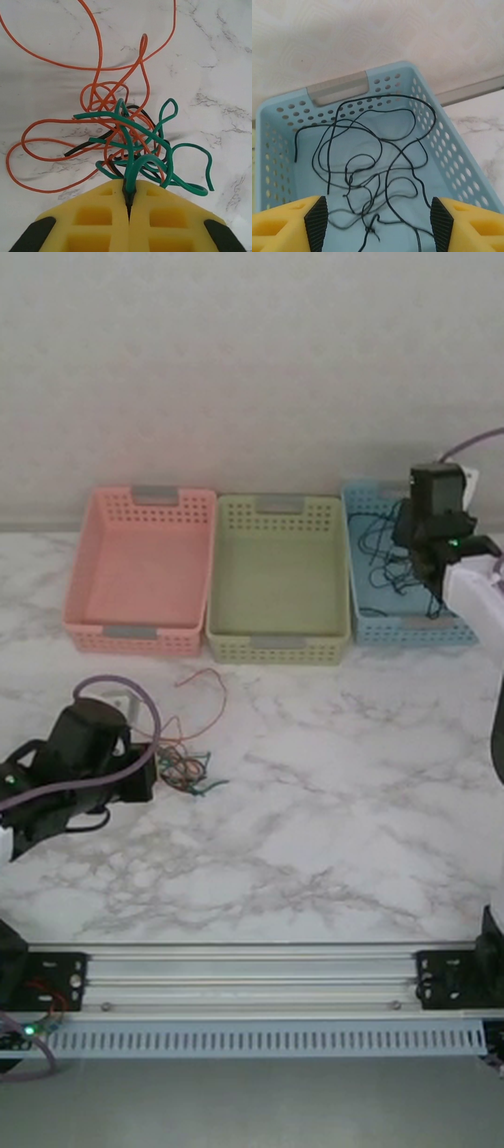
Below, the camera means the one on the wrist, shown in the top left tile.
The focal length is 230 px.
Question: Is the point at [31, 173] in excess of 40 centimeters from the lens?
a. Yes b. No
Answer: b

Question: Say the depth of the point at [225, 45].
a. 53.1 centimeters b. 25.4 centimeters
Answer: b

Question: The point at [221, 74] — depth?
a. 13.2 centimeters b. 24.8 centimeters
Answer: b

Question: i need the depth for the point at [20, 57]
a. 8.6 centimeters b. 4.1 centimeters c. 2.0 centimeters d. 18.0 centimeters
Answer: d

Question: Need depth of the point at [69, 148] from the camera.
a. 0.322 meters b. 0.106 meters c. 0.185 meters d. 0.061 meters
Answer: c

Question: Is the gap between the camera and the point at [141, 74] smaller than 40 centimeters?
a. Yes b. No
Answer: a

